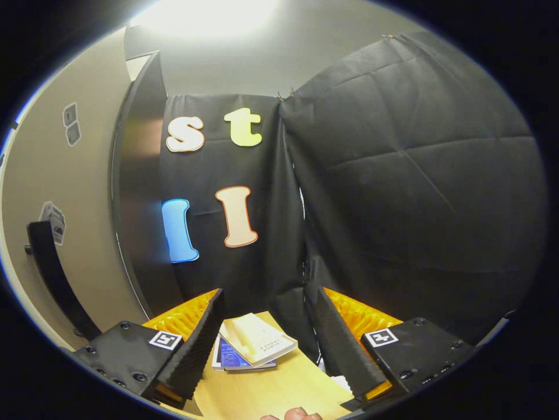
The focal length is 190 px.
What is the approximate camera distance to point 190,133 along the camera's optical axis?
71.0 centimetres

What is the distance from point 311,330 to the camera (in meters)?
0.826

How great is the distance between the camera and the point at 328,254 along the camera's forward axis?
2.557 feet

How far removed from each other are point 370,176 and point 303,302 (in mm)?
769

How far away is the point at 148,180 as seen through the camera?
1.216 ft

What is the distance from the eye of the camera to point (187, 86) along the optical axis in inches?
29.32

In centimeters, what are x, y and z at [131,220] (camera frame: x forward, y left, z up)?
(26.1, 26.9, -1.9)

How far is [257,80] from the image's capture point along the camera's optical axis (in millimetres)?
903

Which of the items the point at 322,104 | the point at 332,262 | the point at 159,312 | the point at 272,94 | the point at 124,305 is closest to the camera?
the point at 124,305

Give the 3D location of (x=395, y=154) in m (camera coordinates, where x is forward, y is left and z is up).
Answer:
(0.424, -0.325, 0.174)

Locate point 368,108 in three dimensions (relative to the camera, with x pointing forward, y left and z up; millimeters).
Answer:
(462, -287, 365)

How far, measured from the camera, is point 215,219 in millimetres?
762

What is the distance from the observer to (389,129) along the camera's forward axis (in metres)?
0.422

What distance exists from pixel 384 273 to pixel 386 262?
1.85 inches

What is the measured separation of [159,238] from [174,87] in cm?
98.7

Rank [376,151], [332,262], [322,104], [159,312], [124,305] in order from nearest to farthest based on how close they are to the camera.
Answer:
[124,305]
[159,312]
[376,151]
[322,104]
[332,262]

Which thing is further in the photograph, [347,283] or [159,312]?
[347,283]

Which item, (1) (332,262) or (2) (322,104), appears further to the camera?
(1) (332,262)

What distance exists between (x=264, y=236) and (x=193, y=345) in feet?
2.684

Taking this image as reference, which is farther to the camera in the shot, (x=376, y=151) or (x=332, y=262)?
(x=332, y=262)

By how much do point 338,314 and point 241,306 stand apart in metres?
0.872

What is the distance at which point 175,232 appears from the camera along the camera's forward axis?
2.120ft

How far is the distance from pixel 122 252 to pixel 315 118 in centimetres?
80.1
